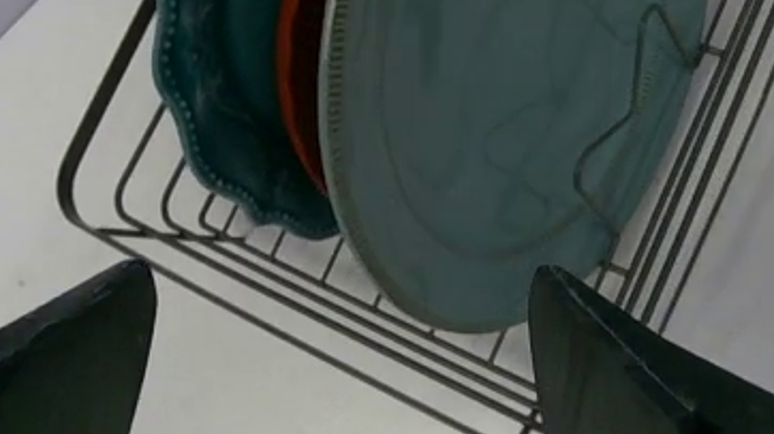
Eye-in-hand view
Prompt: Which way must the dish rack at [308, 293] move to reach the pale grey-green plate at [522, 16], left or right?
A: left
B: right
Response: B

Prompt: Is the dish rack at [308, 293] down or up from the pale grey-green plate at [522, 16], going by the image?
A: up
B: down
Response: B

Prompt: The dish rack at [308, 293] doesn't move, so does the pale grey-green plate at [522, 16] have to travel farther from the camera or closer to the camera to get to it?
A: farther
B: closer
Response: A

